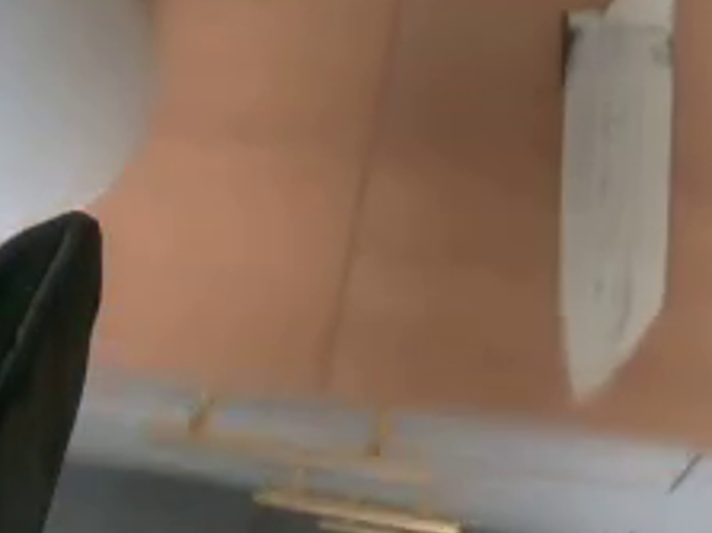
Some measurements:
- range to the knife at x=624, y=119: 0.42 metres.
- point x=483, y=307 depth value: 0.42 metres.
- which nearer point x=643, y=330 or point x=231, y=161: Point x=643, y=330.
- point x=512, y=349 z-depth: 0.41 metres.
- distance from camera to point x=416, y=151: 0.45 metres.
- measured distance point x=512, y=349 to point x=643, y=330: 0.05 metres.
